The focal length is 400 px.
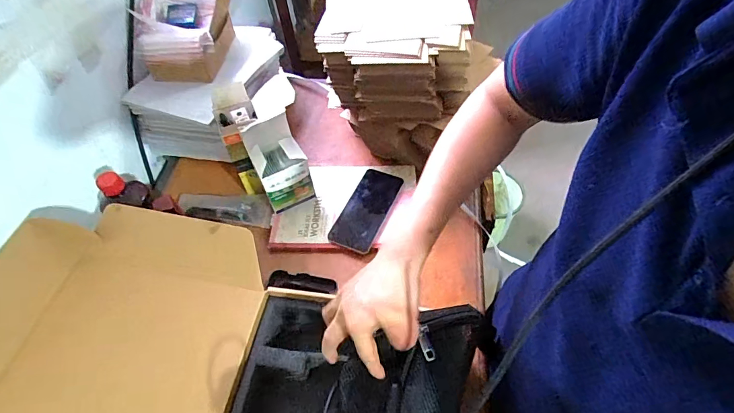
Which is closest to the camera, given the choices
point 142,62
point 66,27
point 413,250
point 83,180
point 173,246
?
point 413,250

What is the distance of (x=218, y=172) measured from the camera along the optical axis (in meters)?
0.772

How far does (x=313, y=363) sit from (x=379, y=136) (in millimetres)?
392

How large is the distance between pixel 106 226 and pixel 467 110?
0.472 meters

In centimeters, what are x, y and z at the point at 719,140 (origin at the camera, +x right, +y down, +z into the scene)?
(16.1, -3.0, 18.4)

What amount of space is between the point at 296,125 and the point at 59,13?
412 mm

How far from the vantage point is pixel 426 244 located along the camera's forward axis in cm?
39.8

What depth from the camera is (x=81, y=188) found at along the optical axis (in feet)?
2.180

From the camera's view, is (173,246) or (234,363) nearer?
(234,363)

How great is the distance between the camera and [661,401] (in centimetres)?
25.2

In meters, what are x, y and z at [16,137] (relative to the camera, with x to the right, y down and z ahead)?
(-0.489, -0.097, 0.558)

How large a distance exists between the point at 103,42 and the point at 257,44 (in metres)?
0.265

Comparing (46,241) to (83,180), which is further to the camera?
(83,180)

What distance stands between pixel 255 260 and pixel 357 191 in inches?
9.67

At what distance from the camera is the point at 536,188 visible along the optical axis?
1702 mm

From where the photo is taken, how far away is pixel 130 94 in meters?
0.717

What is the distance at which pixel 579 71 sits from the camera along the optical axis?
0.301 metres

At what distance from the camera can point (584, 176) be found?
0.972ft

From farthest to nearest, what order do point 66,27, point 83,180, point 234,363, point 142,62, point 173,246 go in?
1. point 142,62
2. point 83,180
3. point 66,27
4. point 173,246
5. point 234,363

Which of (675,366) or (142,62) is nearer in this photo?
(675,366)

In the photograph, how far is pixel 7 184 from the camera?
1.869ft

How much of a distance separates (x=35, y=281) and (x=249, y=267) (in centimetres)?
26.0

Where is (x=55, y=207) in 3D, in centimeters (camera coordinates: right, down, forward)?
(-47.5, 0.1, 60.8)
